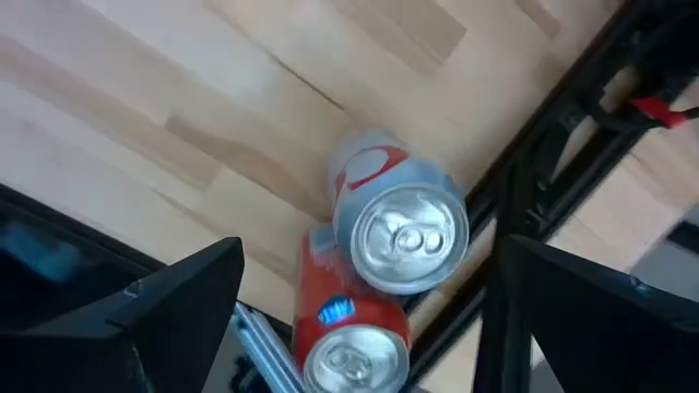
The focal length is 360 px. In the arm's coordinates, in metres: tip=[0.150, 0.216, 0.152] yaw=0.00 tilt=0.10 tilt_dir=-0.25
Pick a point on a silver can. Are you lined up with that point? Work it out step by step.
Silver can: pixel (399, 227)
Going straight down, the gripper lands at: (358, 189)
Gap right in the picture ≈ 0.017 m
Gap up in the picture ≈ -0.013 m
Picture right, in the arm's axes = (cos(yaw), sin(yaw)) = (cos(0.00), sin(0.00)) = (1.000, 0.000)
Picture up, in the arm's axes = (-sin(yaw), cos(yaw)) = (0.000, 1.000)
Move = gap right × picture right + gap up × picture up = 0.017 × (1.000, 0.000) + (-0.013) × (0.000, 1.000) = (0.017, -0.013) m
Target = tip + move = (0.150, 0.216) + (0.017, -0.013) = (0.167, 0.203) m
Distance to move = √(0.017² + (-0.013)²) = 0.021 m
Lined up (within 0.02 m)? 0.021 ≥ 0.02, so no
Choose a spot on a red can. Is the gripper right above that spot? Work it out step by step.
Red can: pixel (346, 338)
Going straight down, the gripper lands at: (358, 189)
Gap right in the picture ≈ -0.006 m
Gap up in the picture ≈ -0.071 m
Picture right, in the arm's axes = (cos(yaw), sin(yaw)) = (cos(0.00), sin(0.00)) = (1.000, 0.000)
Picture up, in the arm's axes = (-sin(yaw), cos(yaw)) = (0.000, 1.000)
Move = gap right × picture right + gap up × picture up = -0.006 × (1.000, 0.000) + (-0.071) × (0.000, 1.000) = (-0.006, -0.071) m
Target = tip + move = (0.150, 0.216) + (-0.006, -0.071) = (0.144, 0.145) m
Distance to move = √((-0.006)² + (-0.071)²) = 0.071 m
Lined up (within 0.02 m)? 0.071 ≥ 0.02, so no
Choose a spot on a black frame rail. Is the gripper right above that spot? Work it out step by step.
Black frame rail: pixel (546, 142)
Going straight down, the gripper lands at: (358, 189)
Gap right in the picture ≈ 0.145 m
Gap up in the picture ≈ 0.000 m
Picture right, in the arm's axes = (cos(yaw), sin(yaw)) = (cos(0.00), sin(0.00)) = (1.000, 0.000)
Picture up, in the arm's axes = (-sin(yaw), cos(yaw)) = (0.000, 1.000)
Move = gap right × picture right + gap up × picture up = 0.145 × (1.000, 0.000) + 0.000 × (0.000, 1.000) = (0.145, 0.000) m
Target = tip + move = (0.150, 0.216) + (0.145, 0.000) = (0.295, 0.216) m
Distance to move = √(0.145² + 0.000²) = 0.145 m
Lined up (within 0.02 m)? 0.145 ≥ 0.02, so no
